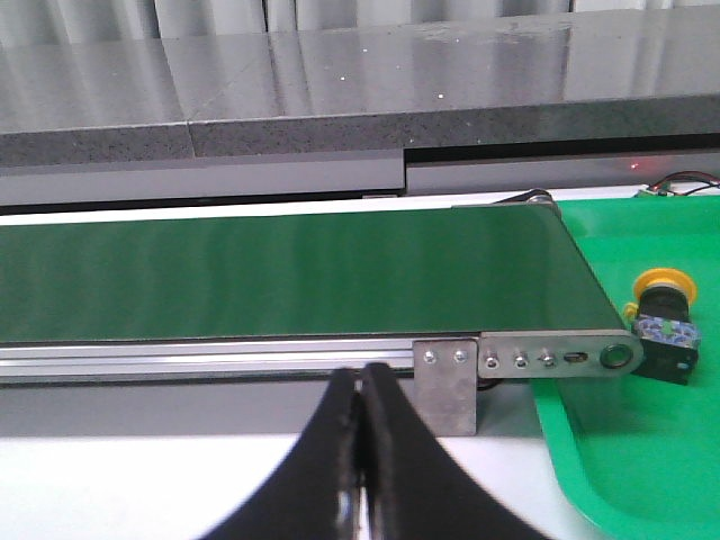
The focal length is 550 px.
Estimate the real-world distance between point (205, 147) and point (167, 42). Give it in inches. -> ~22.6 inches
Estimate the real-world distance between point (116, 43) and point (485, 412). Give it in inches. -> ~40.3 inches
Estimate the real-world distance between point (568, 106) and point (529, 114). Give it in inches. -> ~1.5 inches
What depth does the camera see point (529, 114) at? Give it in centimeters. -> Roughly 54.4 centimeters.
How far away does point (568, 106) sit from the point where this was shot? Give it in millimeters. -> The camera is 539 millimeters from point (568, 106).
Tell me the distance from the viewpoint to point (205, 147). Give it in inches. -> It's about 22.7 inches away.
